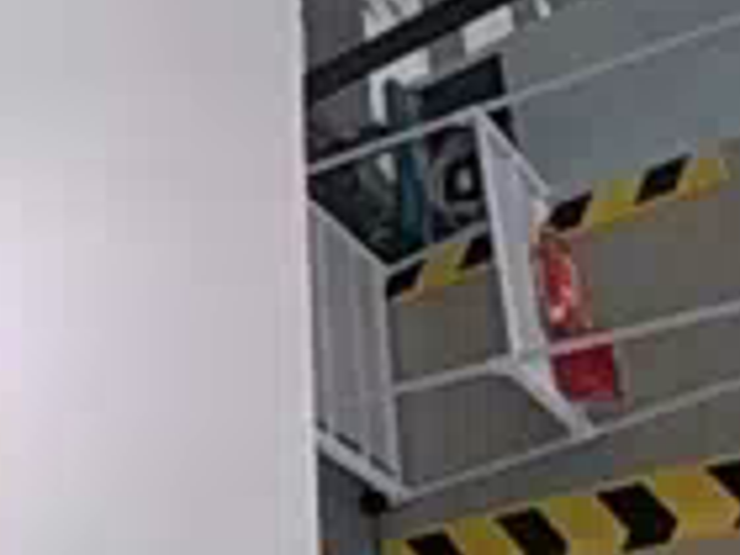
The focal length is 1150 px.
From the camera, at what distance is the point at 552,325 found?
203.1cm

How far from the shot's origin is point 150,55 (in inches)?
20.31

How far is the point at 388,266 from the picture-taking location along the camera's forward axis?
8.635 feet

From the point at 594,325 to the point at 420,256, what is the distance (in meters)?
0.440

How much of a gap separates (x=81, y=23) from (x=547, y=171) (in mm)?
2076

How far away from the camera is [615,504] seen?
2088 mm

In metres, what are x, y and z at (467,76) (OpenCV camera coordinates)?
(0.213, -0.468, 2.768)

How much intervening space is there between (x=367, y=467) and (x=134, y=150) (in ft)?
5.733

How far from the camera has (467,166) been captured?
2.636 metres

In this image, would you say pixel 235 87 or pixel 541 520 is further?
pixel 541 520

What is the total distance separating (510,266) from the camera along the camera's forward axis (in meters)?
2.006

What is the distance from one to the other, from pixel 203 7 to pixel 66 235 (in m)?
0.205

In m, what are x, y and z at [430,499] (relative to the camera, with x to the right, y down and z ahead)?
(0.106, 0.426, 2.263)

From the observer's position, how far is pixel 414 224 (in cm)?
263.3

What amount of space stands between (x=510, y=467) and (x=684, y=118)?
767 mm

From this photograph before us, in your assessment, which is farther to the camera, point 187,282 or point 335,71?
point 335,71

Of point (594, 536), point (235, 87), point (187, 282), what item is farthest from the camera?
point (594, 536)

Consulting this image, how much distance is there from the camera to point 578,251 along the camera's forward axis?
2374mm

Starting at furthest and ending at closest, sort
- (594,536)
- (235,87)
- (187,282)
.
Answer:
(594,536) → (235,87) → (187,282)

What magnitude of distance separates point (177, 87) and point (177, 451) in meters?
0.184

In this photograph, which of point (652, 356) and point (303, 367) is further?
point (652, 356)

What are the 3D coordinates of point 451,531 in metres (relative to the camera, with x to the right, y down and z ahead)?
(0.142, 0.474, 2.210)

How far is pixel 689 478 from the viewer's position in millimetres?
2040
